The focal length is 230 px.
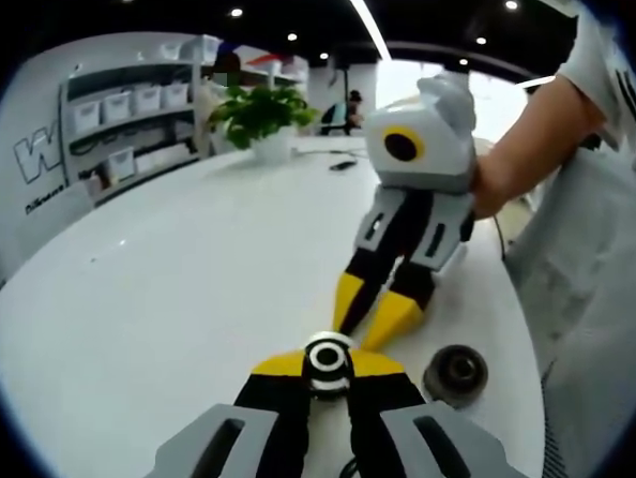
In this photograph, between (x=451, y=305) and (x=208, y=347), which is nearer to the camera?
(x=208, y=347)

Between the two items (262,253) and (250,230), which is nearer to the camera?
(262,253)

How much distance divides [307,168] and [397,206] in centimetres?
50.4

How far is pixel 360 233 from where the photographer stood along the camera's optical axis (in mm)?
181

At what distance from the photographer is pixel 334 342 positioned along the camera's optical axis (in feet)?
0.42

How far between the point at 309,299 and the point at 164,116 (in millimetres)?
2440

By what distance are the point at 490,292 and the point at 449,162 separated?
0.14 m

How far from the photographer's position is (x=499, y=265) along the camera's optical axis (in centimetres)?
21.2

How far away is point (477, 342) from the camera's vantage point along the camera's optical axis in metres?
0.13

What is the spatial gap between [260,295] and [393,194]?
144 mm

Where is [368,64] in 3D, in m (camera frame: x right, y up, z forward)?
(1.027, 3.657, 3.669)

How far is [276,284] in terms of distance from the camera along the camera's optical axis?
0.677 ft

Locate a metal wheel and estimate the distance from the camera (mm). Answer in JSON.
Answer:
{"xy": [328, 361], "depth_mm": 123}

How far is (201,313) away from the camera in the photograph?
6.81 inches

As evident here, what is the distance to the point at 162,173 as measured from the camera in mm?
1882

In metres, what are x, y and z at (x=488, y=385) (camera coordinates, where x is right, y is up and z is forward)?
(0.115, -0.098, 0.097)

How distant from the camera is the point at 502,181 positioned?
16.1cm

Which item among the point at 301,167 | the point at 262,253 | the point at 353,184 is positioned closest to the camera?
the point at 262,253
